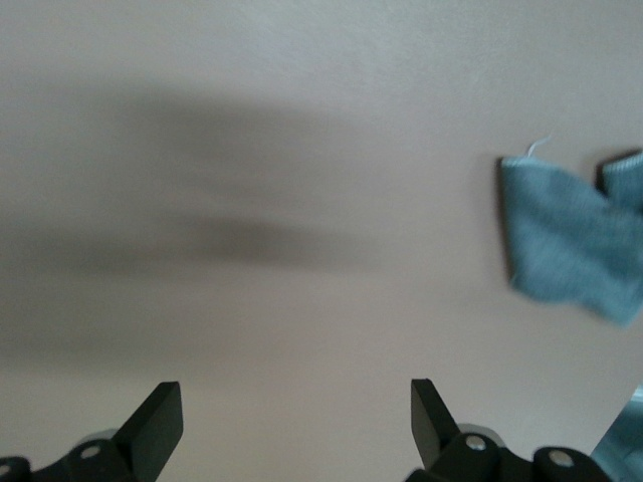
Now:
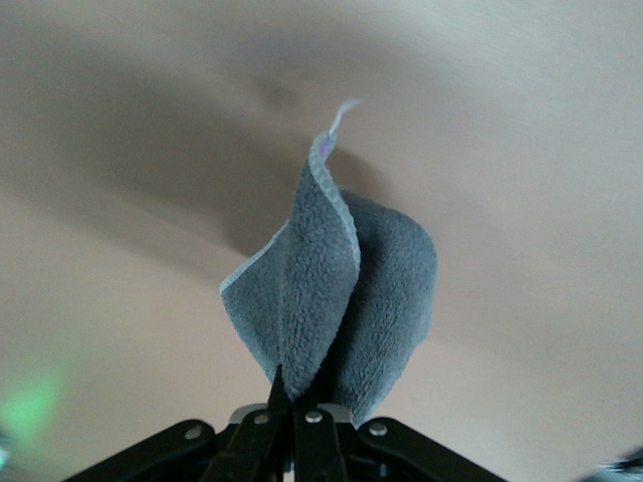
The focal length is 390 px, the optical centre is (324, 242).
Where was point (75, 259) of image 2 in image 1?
[149, 308]
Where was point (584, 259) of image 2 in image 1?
[584, 154]
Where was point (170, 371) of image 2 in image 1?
[257, 393]
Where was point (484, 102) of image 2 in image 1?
[464, 50]
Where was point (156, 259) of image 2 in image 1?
[224, 281]
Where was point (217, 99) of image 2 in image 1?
[250, 115]
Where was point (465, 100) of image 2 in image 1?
[449, 53]
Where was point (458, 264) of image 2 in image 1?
[485, 194]
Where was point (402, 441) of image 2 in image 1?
on the gripper
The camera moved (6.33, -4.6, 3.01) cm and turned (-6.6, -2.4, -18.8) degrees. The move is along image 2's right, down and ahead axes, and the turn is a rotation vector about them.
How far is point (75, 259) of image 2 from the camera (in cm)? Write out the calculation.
Same point in image 1: (149, 308)
Lens distortion: small
Corrected for the turn = (149, 308) rotated by (6.6, 2.4, 18.8) degrees = (164, 207)
Shift in x = 164 − 75 = 89 px
Pixels from centre = 164 − 324 = -160 px
Depth = (focal length × move right − pixels from centre × move ahead) / shift = (390 × 6.33 − (-160) × 3.01) / 89 = (2468.7 − (-481.6)) / 89 = 2950.3 / 89 = 33.1 cm
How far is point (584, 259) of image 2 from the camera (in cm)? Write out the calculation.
Same point in image 1: (584, 154)
Lens distortion: small
Corrected for the turn = (584, 154) rotated by (6.6, 2.4, 18.8) degrees = (637, 200)
Shift in y = 200 − 259 = -59 px
Pixels from centre = 200 − 242 = -42 px
Depth = (focal length × move down − pixels from centre × move ahead) / shift = (390 × (-4.6) − (-42) × 3.01) / (-59) = (-1794 − (-126.42)) / (-59) = -1667.58 / (-59) = 28.3 cm
